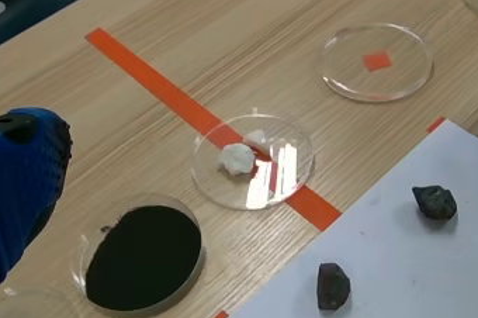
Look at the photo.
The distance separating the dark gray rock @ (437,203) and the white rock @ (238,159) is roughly 5 in.
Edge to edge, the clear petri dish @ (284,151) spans 4 in.
